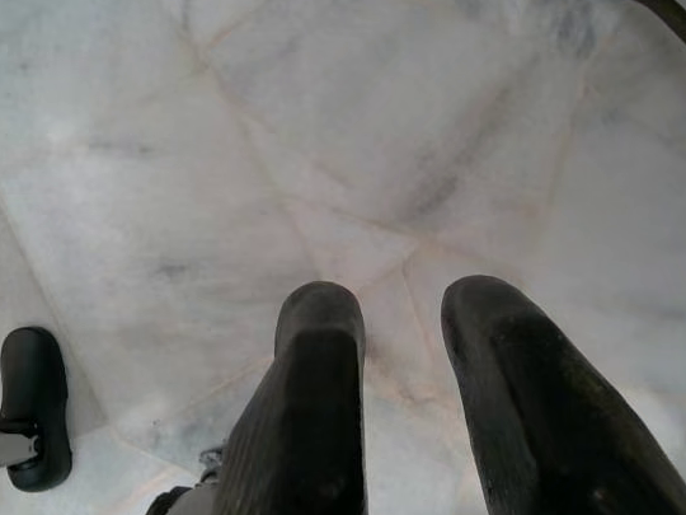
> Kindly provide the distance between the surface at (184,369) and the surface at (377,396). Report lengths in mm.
Approximately 246 mm
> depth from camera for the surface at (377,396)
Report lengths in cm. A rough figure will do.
Approximately 65 cm
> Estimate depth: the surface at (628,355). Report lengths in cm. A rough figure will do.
Approximately 67 cm
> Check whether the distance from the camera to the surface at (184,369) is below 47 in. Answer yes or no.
Yes
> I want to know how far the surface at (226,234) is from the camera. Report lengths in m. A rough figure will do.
Approximately 0.65 m
